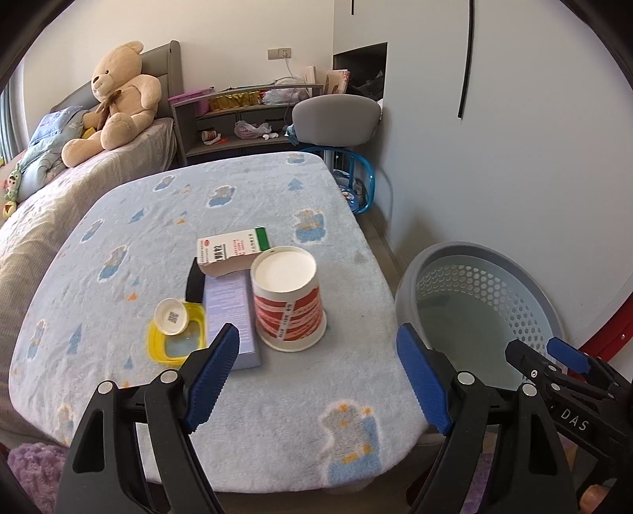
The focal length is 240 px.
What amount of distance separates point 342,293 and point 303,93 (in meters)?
1.552

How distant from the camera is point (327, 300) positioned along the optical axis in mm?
270

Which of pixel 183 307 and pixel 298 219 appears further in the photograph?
pixel 298 219

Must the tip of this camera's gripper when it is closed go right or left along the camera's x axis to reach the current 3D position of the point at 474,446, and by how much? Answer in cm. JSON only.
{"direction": "right", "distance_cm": 4.2}

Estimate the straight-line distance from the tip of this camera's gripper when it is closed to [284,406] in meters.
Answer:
0.105

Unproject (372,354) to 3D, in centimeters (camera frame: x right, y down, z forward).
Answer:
(5.3, 8.2, 22.3)

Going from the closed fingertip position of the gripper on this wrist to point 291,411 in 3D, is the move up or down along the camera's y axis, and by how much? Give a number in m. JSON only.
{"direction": "down", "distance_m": 0.087}

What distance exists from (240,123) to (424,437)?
150.9 cm

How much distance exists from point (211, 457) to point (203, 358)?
0.484 feet

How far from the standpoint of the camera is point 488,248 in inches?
11.92

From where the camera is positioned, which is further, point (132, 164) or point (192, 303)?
point (132, 164)

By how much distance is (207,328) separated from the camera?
20.4 centimetres

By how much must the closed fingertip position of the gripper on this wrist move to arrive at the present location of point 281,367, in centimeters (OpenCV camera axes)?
(-3.4, 5.6, 8.3)

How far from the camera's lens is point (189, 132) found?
3.658 feet

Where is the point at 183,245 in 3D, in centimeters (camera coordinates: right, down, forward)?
(-20.7, -3.8, 33.5)

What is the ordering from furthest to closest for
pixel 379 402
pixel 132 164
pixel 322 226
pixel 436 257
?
pixel 132 164
pixel 322 226
pixel 436 257
pixel 379 402

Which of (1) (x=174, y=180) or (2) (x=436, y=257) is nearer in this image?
(2) (x=436, y=257)

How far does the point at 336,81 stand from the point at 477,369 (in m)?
1.748

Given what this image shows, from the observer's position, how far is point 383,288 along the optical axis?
0.282 m

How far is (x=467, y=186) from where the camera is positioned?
0.479 meters

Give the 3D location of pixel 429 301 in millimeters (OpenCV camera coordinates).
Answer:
(181, 52, 366)

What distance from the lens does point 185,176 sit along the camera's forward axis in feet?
1.725

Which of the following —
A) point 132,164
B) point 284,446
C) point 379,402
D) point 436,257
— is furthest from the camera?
point 132,164

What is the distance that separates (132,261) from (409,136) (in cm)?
84.1

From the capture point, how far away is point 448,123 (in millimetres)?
483

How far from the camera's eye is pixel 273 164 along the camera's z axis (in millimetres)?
547

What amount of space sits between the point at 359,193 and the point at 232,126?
3.043ft
